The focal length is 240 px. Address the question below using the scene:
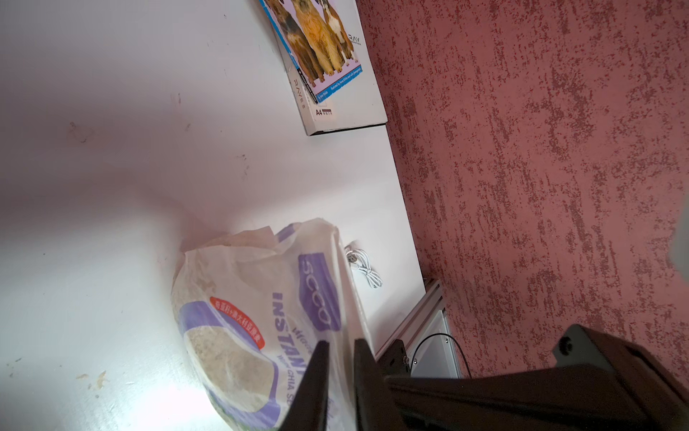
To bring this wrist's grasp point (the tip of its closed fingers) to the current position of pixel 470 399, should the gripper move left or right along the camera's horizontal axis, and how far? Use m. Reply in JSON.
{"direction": "right", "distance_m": 0.045}

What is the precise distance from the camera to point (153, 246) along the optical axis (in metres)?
0.214

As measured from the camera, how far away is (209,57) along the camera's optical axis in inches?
10.72

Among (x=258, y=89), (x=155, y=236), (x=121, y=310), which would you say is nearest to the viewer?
(x=121, y=310)

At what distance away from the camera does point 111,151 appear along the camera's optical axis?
20.3 cm

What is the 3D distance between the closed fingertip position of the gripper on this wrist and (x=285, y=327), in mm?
35

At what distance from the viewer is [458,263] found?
1.862ft

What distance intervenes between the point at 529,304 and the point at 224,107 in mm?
627

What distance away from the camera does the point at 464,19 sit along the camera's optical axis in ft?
1.491

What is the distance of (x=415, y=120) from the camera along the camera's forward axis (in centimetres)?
55.8

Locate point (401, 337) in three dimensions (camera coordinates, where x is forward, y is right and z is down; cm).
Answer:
(46.1, 11.2, 21.9)

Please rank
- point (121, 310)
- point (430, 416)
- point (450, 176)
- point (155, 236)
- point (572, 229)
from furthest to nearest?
point (450, 176), point (572, 229), point (155, 236), point (121, 310), point (430, 416)

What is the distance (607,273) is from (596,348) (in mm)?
467

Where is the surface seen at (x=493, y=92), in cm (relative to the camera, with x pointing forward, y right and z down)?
(45.0, 28.3, -21.2)

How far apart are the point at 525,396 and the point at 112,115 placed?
1.044 ft

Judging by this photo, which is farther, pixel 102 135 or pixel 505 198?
pixel 505 198

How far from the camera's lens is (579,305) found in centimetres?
44.1

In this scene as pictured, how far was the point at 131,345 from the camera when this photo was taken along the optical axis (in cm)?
19.6

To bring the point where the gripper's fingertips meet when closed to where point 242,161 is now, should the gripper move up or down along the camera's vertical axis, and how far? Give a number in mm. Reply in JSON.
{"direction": "up", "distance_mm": 108}

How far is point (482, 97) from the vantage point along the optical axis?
464 mm

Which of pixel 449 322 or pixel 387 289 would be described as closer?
pixel 387 289

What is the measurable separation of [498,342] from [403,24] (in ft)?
2.279

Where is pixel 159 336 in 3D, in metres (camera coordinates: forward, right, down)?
(0.209, -0.158, 0.099)

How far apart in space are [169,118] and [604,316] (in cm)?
70.3

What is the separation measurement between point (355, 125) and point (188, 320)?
369mm

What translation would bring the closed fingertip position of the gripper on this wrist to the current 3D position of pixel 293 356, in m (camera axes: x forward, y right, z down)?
(0.021, -0.023, 0.013)

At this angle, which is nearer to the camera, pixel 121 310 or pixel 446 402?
pixel 446 402
